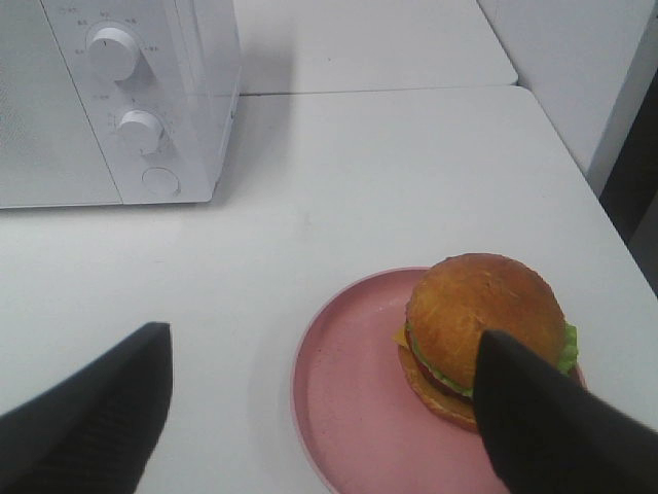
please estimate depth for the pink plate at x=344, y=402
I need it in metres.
Estimated at 0.376m.

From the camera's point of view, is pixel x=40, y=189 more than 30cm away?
Yes.

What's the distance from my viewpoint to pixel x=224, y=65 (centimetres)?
The camera is 60.7cm from pixel x=224, y=65.

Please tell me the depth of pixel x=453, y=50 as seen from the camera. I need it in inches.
Roughly 30.8in from the viewpoint.

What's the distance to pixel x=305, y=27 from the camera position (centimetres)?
Pixel x=305, y=27 sits about 86.0cm away.

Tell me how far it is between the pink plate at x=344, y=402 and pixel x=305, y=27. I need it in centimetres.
Roughly 67.1cm.

